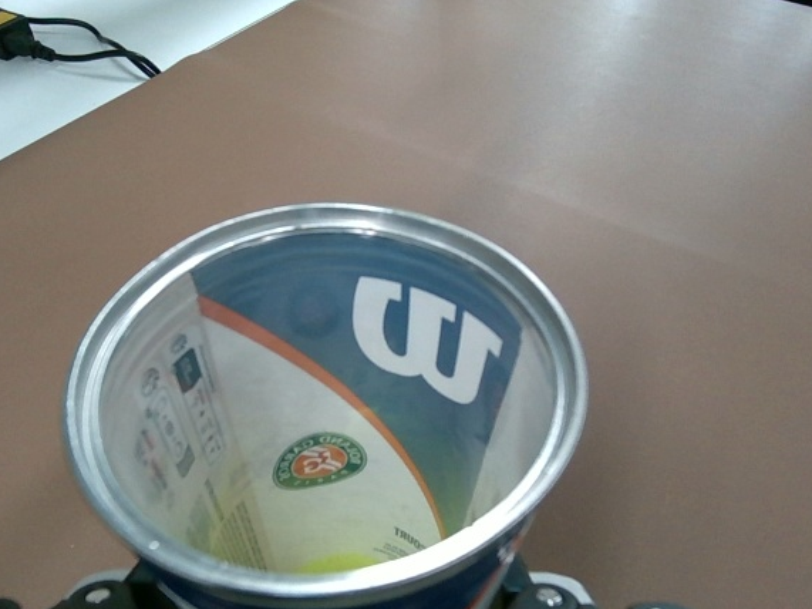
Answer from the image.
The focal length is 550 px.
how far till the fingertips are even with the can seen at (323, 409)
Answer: 0.7 centimetres
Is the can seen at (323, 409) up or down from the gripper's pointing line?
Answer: up
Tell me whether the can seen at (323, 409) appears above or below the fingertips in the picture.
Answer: above
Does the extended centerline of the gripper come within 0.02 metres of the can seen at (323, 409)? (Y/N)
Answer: N
